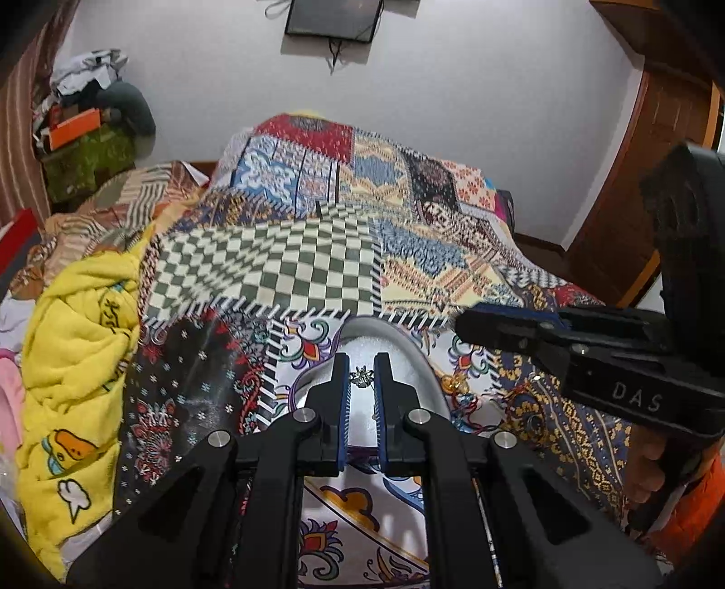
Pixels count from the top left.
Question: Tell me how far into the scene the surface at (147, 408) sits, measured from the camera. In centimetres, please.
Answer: 17.6

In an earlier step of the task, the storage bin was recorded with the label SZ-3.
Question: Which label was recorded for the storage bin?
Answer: SZ-3

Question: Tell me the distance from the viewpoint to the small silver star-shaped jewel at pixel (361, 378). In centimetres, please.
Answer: 17.9

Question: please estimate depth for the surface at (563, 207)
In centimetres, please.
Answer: 164.9

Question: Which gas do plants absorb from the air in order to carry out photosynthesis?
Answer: Carbon dioxide

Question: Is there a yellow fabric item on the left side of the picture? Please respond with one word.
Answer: Yes

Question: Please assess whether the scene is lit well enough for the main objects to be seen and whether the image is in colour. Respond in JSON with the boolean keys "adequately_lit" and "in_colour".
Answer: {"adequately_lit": true, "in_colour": true}

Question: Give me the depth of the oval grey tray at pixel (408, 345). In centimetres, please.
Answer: 19.5

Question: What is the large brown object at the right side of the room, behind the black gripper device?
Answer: A wooden door

